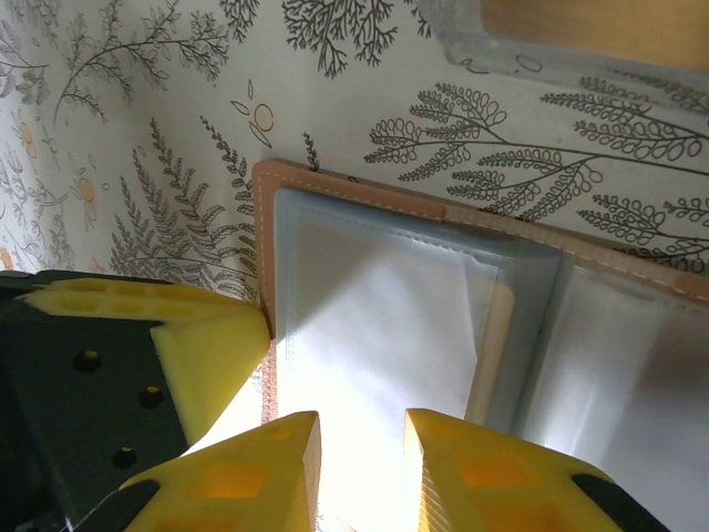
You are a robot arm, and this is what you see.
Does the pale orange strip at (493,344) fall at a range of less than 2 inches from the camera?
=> No
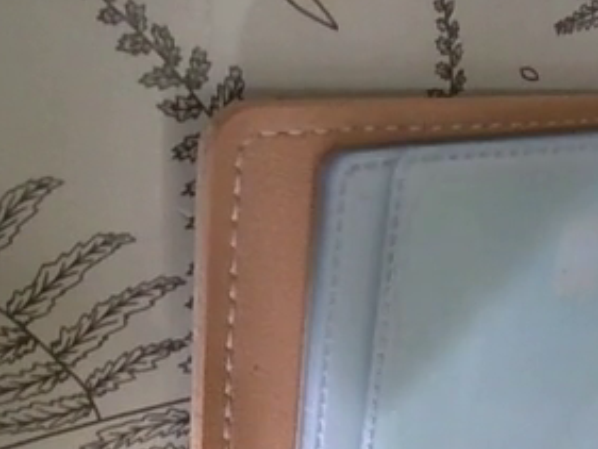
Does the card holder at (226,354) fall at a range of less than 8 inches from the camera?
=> Yes
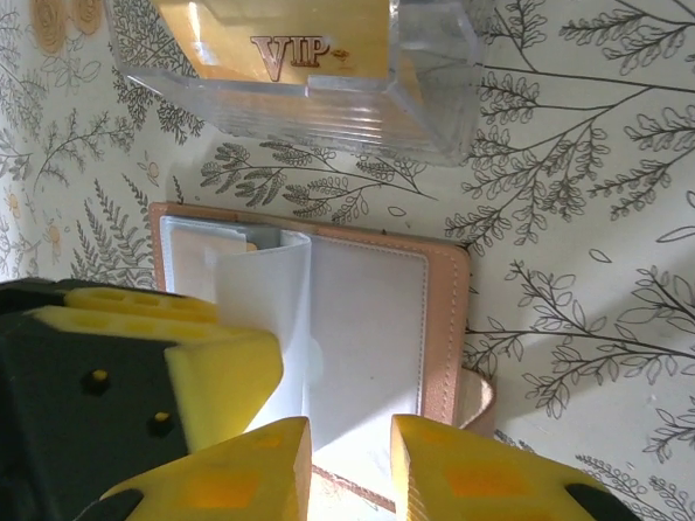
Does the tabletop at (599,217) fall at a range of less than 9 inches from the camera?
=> Yes
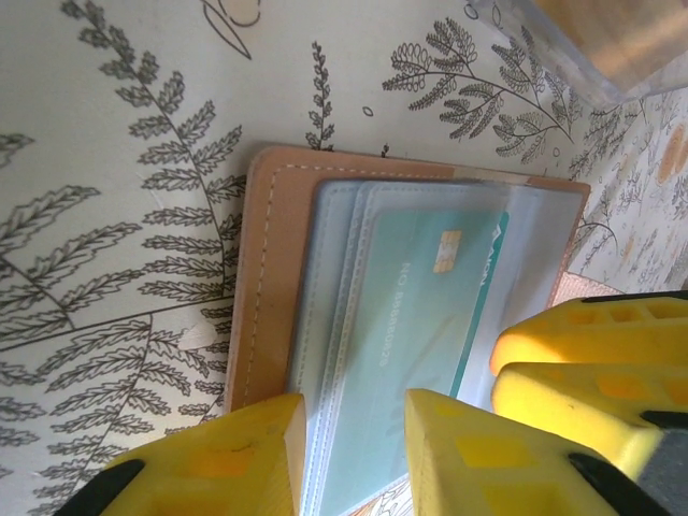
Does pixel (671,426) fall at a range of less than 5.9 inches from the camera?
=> Yes
